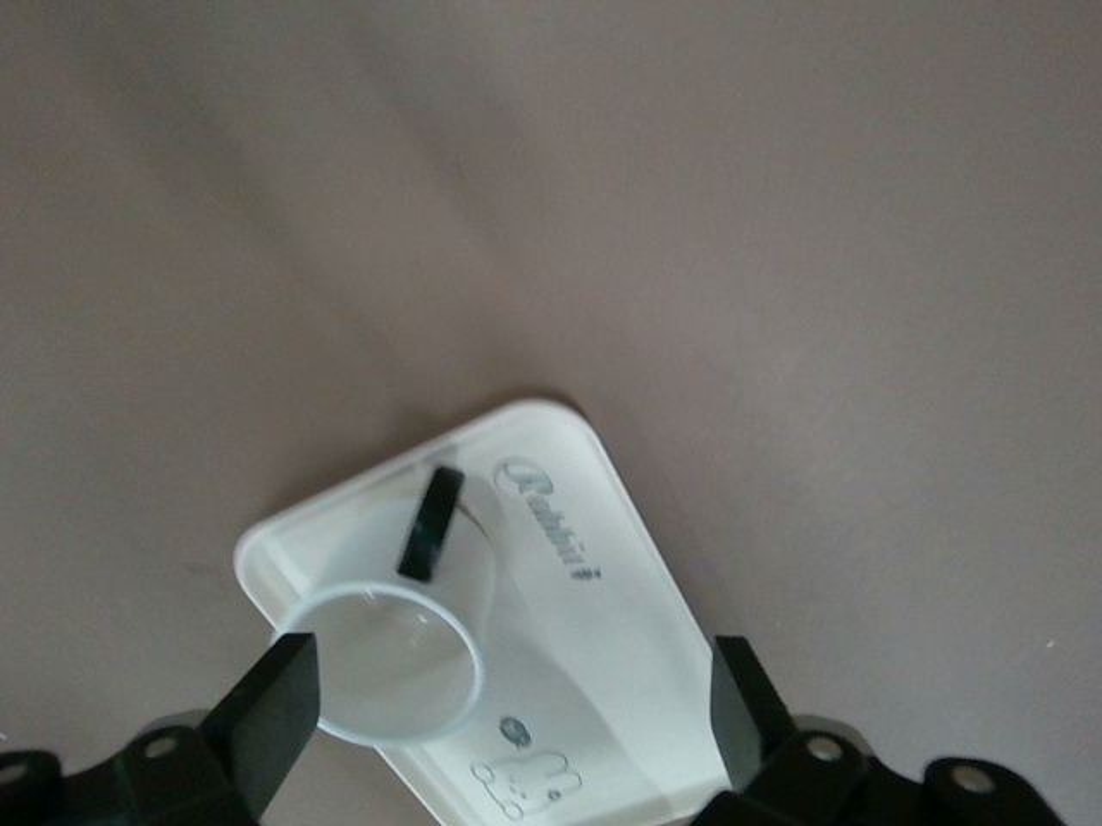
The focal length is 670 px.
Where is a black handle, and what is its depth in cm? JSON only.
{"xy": [438, 506], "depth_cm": 29.4}
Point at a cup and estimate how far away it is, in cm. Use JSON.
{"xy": [396, 611], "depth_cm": 37.4}
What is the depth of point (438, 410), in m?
0.34
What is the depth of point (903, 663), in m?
0.40
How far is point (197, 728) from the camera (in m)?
0.11
